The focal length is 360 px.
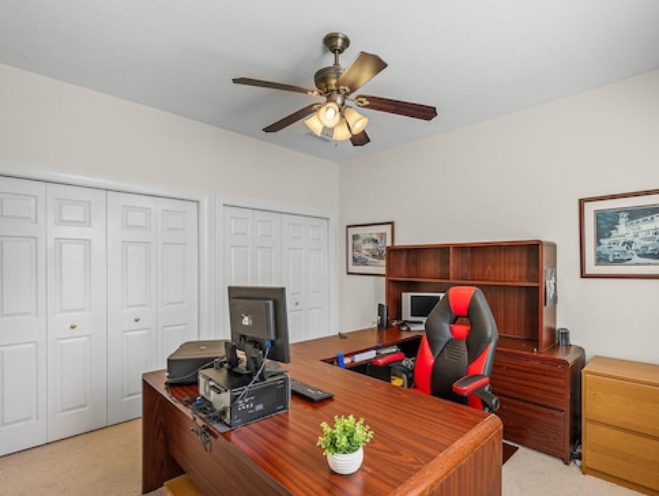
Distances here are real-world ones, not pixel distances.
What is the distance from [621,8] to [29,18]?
3.31 meters

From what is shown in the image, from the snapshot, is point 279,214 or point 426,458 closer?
point 426,458

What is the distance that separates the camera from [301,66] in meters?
2.64

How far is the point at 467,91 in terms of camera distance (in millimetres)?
2893

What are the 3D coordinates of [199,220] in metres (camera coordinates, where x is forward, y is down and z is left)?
(3.75, -0.26, 1.27)

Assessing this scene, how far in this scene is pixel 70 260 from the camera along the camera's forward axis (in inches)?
121

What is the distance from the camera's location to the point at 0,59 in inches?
110

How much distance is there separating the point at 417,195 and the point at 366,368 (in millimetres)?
1993

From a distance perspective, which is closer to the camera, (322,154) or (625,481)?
(625,481)

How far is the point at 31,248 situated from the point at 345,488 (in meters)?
3.07

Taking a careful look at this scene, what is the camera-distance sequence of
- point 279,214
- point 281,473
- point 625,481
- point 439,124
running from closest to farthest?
point 281,473, point 625,481, point 439,124, point 279,214

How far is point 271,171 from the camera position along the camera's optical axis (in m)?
4.31

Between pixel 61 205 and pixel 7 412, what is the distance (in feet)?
5.18

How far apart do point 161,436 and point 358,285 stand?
2.88 meters

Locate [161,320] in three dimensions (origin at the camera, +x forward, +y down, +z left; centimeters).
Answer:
(350, 70, 155)

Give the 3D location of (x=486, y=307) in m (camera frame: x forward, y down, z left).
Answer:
(2.11, 0.36, -0.97)

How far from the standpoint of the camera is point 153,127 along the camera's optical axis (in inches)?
138

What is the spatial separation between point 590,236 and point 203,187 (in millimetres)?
3495

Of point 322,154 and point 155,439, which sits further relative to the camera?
point 322,154

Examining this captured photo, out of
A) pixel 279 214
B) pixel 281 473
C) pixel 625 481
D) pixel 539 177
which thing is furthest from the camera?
pixel 279 214

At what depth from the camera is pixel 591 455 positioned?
84.6 inches

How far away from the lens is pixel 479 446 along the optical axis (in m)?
1.20

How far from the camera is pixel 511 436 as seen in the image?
2572 mm
